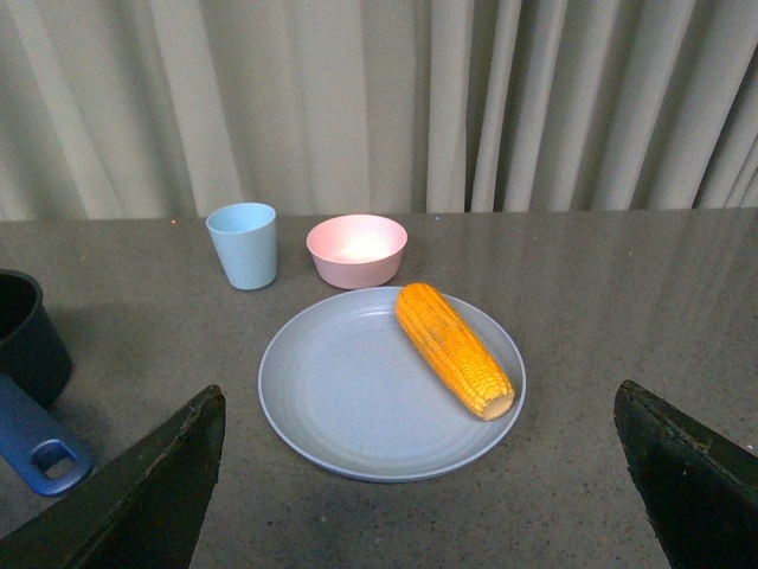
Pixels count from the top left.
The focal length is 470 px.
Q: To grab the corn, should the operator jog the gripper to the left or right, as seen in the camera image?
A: right
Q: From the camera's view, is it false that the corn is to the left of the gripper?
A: yes
